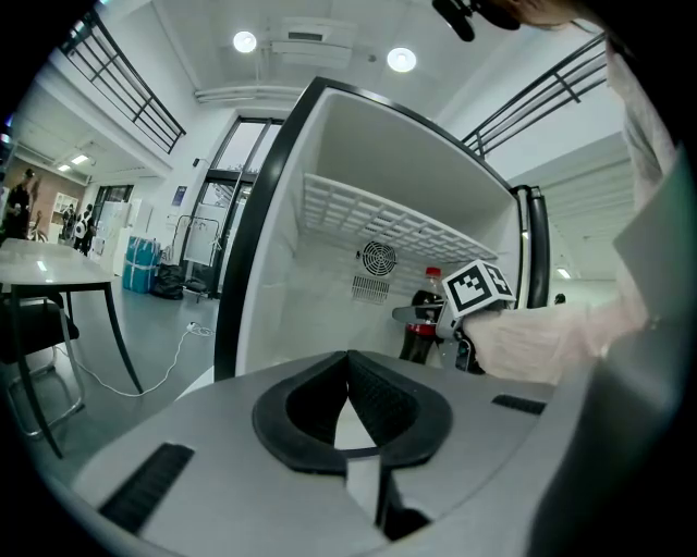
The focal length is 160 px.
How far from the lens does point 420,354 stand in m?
0.28

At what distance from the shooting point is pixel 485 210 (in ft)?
0.88

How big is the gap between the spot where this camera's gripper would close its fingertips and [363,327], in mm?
263

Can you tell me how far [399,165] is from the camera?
0.24m

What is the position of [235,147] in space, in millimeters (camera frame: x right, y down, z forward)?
(-2571, -2931, 2821)

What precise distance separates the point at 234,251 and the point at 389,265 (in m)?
0.31

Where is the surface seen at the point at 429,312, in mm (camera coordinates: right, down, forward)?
(135, 64, 247)

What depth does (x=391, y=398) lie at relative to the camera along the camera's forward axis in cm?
6.5

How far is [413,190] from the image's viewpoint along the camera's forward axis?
0.934ft

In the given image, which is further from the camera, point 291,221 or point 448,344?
point 448,344

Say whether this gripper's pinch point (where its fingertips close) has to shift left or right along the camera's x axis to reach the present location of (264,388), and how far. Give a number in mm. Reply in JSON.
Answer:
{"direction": "left", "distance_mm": 45}

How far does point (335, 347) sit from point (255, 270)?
28.2 centimetres

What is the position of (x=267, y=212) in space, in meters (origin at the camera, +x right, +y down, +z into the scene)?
(-0.066, -0.051, 0.125)

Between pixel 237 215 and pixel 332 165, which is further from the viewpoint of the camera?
pixel 237 215

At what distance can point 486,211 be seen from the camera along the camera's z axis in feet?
0.88

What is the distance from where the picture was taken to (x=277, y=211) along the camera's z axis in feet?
0.42

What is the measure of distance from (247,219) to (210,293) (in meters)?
3.64

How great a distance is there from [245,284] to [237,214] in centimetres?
367.6

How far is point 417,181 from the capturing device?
25.9cm

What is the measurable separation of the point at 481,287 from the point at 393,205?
0.526ft

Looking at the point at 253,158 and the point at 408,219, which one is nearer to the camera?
the point at 408,219

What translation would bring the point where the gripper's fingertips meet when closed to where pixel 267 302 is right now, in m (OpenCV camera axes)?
(-0.093, -0.021, 0.055)

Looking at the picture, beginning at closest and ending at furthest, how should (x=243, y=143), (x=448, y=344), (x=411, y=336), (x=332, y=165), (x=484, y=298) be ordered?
(x=484, y=298) → (x=448, y=344) → (x=332, y=165) → (x=411, y=336) → (x=243, y=143)

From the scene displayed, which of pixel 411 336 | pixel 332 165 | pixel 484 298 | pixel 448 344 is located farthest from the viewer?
pixel 411 336

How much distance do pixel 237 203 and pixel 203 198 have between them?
0.89 meters

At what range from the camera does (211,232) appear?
2.69 metres

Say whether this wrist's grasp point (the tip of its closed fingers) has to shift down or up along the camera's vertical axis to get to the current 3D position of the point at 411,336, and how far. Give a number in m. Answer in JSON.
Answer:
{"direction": "down", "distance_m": 0.069}
